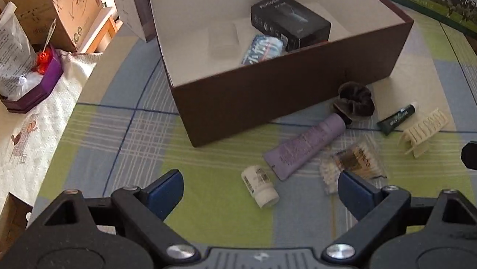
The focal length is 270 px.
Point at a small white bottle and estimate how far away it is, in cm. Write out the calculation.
Location: (260, 184)
Edges: (248, 167), (271, 205)
Span in pixels = √((271 - 248)² + (205 - 167)²) = 44 px
Actual span ≈ 5.1 cm
Distance from the camera = focal length · actual span / span in pixels = 270 · 5.1 / 44 = 31.3 cm
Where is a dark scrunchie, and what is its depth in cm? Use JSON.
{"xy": [354, 99], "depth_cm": 36.4}
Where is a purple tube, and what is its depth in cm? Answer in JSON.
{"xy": [308, 145], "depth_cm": 33.4}
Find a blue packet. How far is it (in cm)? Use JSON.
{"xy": [263, 48], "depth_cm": 41.8}
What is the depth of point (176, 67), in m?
0.432
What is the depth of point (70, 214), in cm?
7.5
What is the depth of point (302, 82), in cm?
33.2
